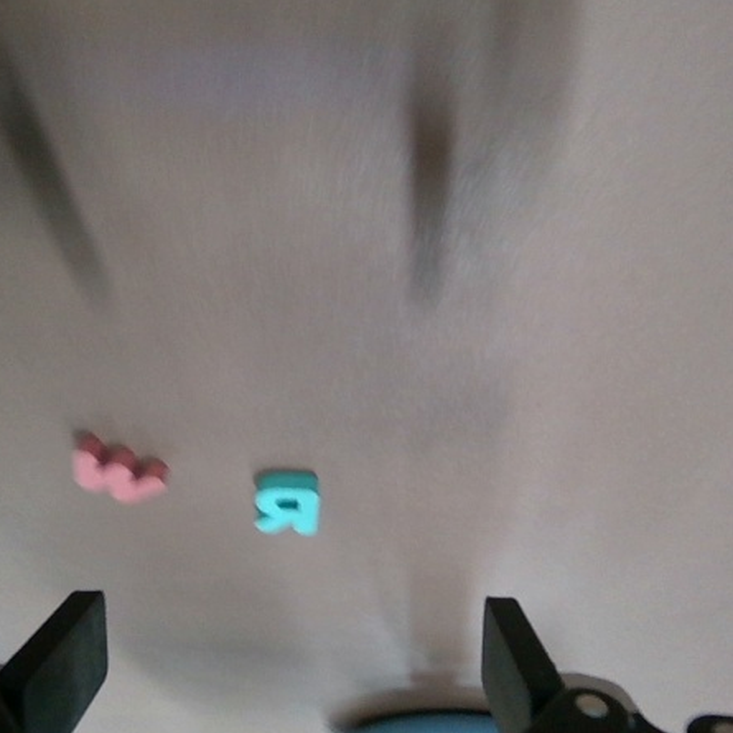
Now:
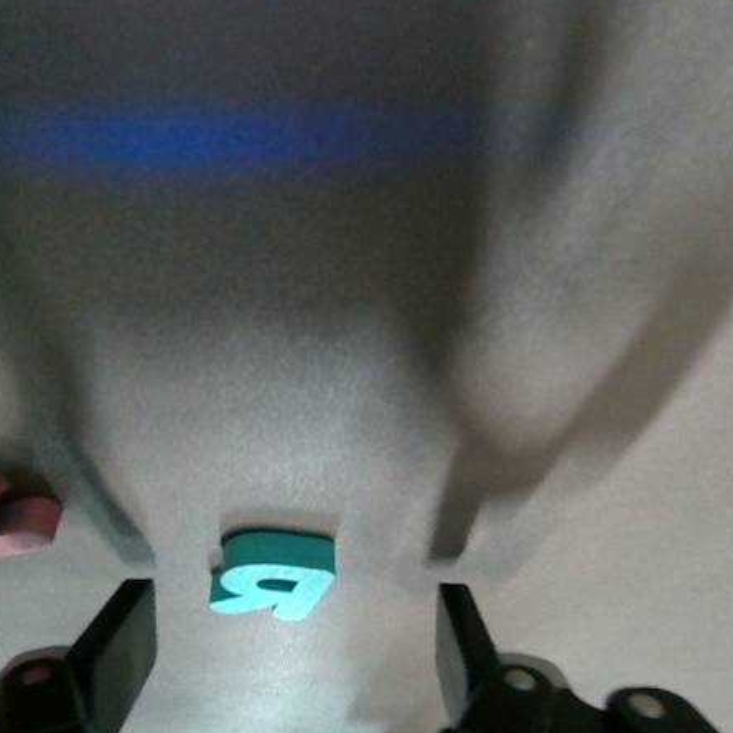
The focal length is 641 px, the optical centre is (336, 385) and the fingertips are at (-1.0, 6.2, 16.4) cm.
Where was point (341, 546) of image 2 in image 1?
[321, 474]
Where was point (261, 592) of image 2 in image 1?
[280, 510]
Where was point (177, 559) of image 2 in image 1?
[232, 494]
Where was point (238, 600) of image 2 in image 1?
[268, 518]
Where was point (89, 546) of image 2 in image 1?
[185, 490]
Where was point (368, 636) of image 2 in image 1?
[379, 547]
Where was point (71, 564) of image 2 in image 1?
[178, 506]
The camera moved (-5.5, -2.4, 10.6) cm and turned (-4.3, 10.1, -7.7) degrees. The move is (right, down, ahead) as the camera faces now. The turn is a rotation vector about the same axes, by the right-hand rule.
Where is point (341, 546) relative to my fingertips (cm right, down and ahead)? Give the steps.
In image 1: (321, 474)
Lens distortion: small
Without the rotation = (321, 474) rotated by (4.3, -10.1, 7.7) degrees = (198, 416)
Shift in x = 198 - 341 = -143 px
Pixels from centre = 198 - 336 = -138 px
Depth = (focal length * move right - pixels from centre * move ahead) / shift = (641 * (-5.5) - (-138) * 10.6) / (-143) = (-3525.5 - (-1462.8)) / (-143) = -2062.7 / (-143) = 14.4 cm
Right of the camera = (x - centre x) * depth / focal length = (341 - 336) * 14.4 / 641 = 0.1 cm
Down from the camera = (y - centre y) * depth / focal length = (546 - 385) * 14.4 / 641 = 3.6 cm
Offset = (right, down, depth) - fingertips = (0.1, 3.6, 14.4) - (-1.0, 6.2, 16.4) = (1.1, -2.6, -2.0) cm
If I closed now, would that point be between the fingertips? no
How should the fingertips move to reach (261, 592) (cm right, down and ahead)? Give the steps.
In image 1: (280, 510)
Lens distortion: small
Without the rotation = (280, 510) rotated by (4.3, -10.1, 7.7) degrees = (151, 448)
Shift in y = 448 - 592 = -144 px
Pixels from centre = 448 - 385 = 63 px
Depth = (focal length * move down - pixels from centre * move ahead) / shift = (641 * (-2.4) - 63 * 10.6) / (-144) = (-1538.4 - 667.8) / (-144) = -2206.2 / (-144) = 15.3 cm
Right of the camera = (x - centre x) * depth / focal length = (261 - 336) * 15.3 / 641 = -1.8 cm
Down from the camera = (y - centre y) * depth / focal length = (592 - 385) * 15.3 / 641 = 4.9 cm
Offset = (right, down, depth) - fingertips = (-1.8, 4.9, 15.3) - (-1.0, 6.2, 16.4) = (-0.8, -1.3, -1.1) cm
If I closed now, would that point be between the fingertips? maybe
